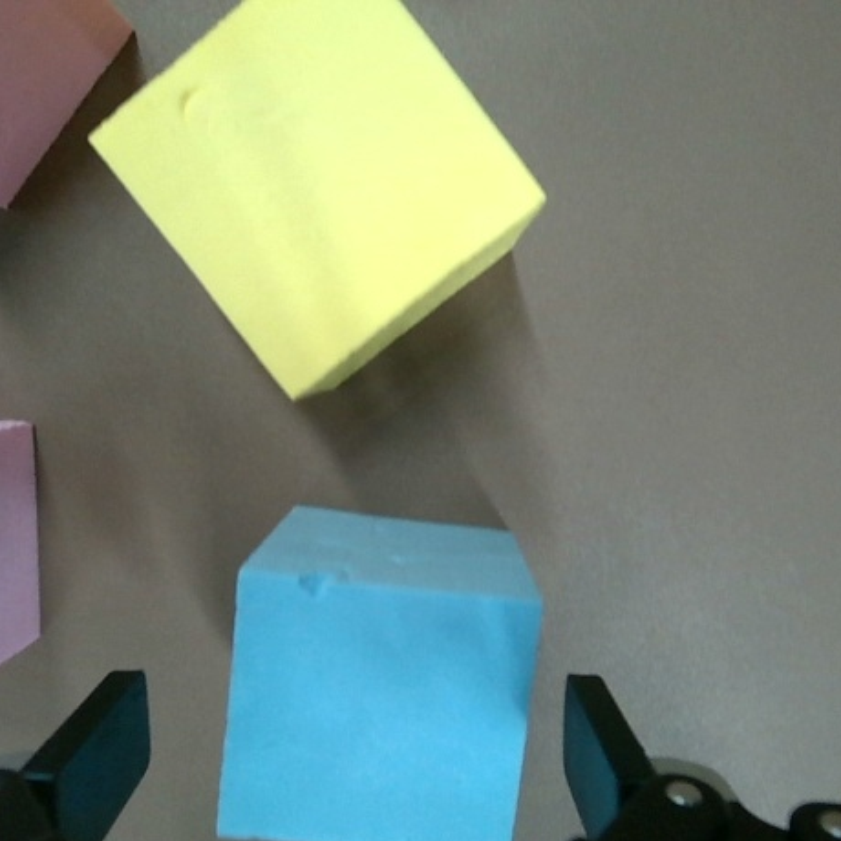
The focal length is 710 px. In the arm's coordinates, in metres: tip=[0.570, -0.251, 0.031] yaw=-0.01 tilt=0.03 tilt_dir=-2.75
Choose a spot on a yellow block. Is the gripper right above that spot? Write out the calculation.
Yellow block: at (320, 181)
Spot straight below the gripper: (356, 714)
Error right in the picture ≈ 0.000 m
Error up in the picture ≈ 0.113 m
Picture right, in the arm's axes = (cos(yaw), sin(yaw)) = (cos(-0.01), sin(-0.01)) = (1.000, -0.010)
Picture up, in the arm's axes = (-sin(yaw), cos(yaw)) = (0.010, 1.000)
Move = error right × picture right + error up × picture up = 0.000 × (1.000, -0.010) + 0.113 × (0.010, 1.000) = (0.001, 0.113) m
Target = tip + move = (0.570, -0.251) + (0.001, 0.113) = (0.571, -0.138) m
Length of the move = √(0.001² + 0.113²) = 0.113 m
Lined up (within 0.02 m)? 0.113 ≥ 0.02, so no
